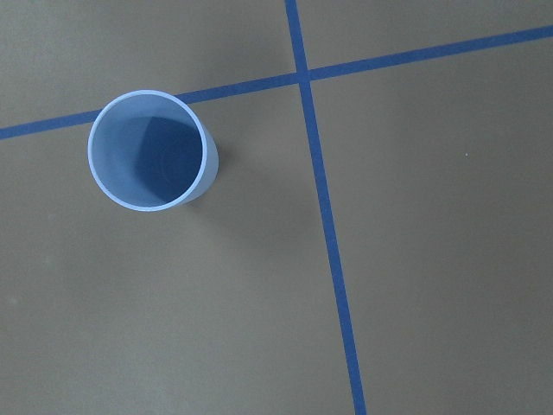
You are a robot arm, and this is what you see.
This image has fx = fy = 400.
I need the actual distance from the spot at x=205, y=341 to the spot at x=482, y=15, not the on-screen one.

Estimated: 38.5 centimeters.

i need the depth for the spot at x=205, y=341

Close to 37.5 centimeters.

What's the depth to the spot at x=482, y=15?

35.2 centimeters from the camera.

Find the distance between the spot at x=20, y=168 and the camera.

Close to 37.5 centimeters.

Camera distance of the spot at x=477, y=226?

36.0 centimeters from the camera.

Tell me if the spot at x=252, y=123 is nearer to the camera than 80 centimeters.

Yes

